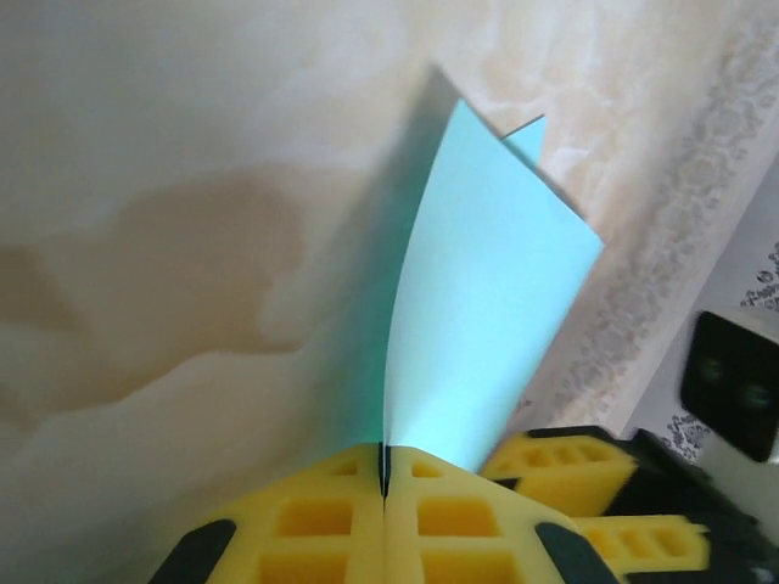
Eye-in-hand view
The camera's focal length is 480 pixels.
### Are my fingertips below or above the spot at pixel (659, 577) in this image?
above

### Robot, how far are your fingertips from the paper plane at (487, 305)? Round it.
about 5 cm

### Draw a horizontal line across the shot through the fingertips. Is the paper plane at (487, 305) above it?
yes

